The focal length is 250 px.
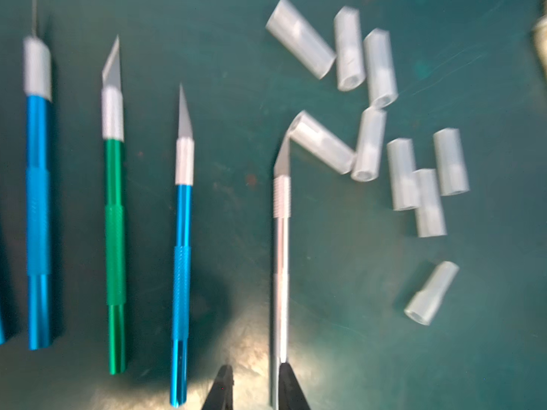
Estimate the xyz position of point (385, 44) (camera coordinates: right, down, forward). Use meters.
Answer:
(0.067, -0.090, 0.163)

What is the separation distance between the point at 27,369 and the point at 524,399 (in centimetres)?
31.3

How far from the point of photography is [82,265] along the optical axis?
0.330 ft

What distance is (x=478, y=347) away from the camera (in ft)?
0.592

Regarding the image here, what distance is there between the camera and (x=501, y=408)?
185 millimetres

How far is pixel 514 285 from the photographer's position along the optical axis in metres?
0.197

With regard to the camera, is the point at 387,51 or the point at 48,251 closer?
the point at 48,251

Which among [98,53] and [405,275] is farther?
[405,275]

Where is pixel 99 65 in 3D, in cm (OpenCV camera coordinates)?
(-7.7, -5.7, 10.9)

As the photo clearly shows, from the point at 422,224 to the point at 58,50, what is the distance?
0.684 feet

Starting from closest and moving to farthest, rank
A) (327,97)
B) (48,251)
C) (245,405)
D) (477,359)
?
(48,251) → (245,405) → (327,97) → (477,359)

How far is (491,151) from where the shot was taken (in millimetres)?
196

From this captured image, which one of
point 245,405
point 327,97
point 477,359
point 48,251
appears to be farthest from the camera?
point 477,359

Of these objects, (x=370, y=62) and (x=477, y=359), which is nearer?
(x=370, y=62)

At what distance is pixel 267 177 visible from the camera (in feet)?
0.437

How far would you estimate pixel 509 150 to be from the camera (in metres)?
0.204

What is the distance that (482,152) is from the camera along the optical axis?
0.193 m

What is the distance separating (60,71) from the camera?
0.339 ft

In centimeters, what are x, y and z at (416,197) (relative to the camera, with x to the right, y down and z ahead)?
(8.6, -0.4, 16.0)

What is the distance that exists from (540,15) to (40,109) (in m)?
0.346

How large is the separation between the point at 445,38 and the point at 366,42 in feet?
0.220

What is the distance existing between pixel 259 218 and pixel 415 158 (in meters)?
0.111

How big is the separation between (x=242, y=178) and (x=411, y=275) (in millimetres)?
121
